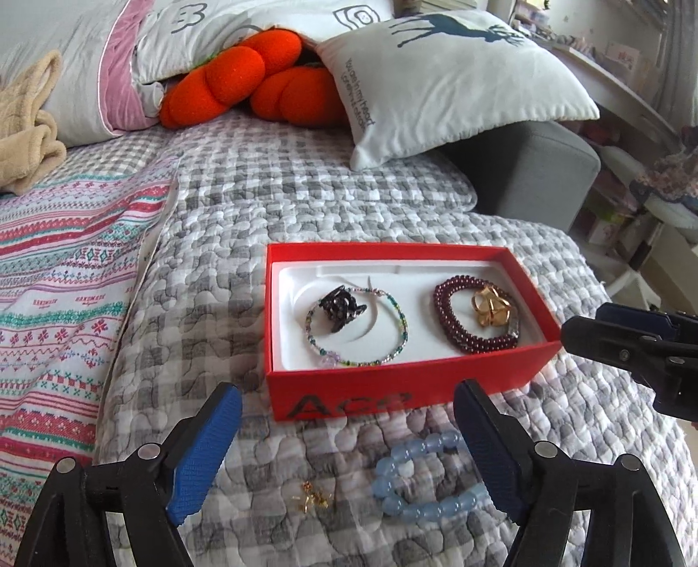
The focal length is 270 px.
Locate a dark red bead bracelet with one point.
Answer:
[449, 323]

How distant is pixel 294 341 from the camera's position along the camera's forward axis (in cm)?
17.3

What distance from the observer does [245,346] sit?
208mm

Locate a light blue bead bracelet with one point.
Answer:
[419,480]

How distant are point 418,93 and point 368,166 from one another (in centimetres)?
13.1

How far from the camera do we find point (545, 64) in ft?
1.07

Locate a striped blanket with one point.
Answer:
[66,279]

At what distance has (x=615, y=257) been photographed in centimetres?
90.5

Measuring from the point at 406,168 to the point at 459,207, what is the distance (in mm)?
107

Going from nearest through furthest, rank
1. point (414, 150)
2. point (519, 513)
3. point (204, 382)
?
point (519, 513) → point (204, 382) → point (414, 150)

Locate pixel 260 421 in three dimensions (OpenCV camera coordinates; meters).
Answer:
(-0.052, 0.074, 0.173)

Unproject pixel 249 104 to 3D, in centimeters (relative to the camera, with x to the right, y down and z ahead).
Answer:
(-21.8, -41.0, 58.9)

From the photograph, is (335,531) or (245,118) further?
(245,118)

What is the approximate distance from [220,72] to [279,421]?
62.2 cm

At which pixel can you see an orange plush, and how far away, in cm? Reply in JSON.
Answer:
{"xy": [244, 79], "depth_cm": 50.6}

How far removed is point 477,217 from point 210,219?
0.32m

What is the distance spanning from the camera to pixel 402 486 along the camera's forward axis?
155mm

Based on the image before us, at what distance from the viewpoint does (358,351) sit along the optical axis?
0.579ft

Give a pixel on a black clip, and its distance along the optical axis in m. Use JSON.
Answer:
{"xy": [343, 308], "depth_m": 0.178}

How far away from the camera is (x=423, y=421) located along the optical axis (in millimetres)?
188

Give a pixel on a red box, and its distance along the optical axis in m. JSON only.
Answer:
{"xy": [349, 386], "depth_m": 0.152}

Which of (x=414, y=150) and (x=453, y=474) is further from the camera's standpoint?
(x=414, y=150)

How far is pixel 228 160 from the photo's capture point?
1.400 ft
